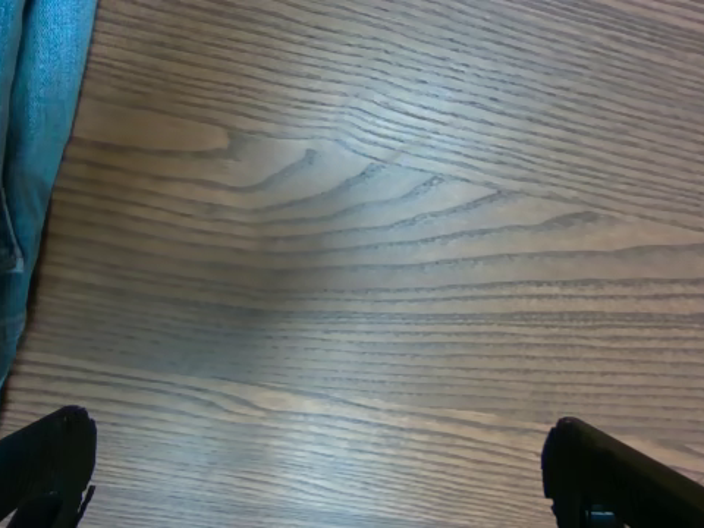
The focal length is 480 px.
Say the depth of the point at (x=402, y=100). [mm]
221 millimeters

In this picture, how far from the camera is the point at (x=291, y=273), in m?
0.232 meters

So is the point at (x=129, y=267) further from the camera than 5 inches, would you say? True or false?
True

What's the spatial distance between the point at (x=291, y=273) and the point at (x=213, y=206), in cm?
4.9 centimeters

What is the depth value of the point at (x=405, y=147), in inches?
8.9 inches

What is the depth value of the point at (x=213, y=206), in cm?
21.9 centimeters

